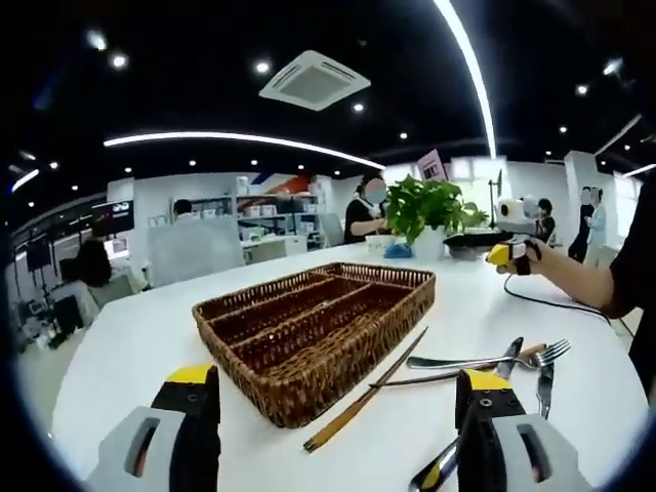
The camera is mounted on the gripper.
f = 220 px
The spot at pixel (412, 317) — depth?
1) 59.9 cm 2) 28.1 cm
2

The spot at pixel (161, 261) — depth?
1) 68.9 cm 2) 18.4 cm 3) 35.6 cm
1

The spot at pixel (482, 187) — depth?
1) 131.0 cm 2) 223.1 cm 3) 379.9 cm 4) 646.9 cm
3

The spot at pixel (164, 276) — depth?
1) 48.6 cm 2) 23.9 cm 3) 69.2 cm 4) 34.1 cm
3

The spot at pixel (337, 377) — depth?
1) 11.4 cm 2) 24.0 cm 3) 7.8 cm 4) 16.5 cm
4

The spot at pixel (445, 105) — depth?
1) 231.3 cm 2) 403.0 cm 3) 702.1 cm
1

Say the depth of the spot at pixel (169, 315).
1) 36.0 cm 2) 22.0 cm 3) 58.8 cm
1

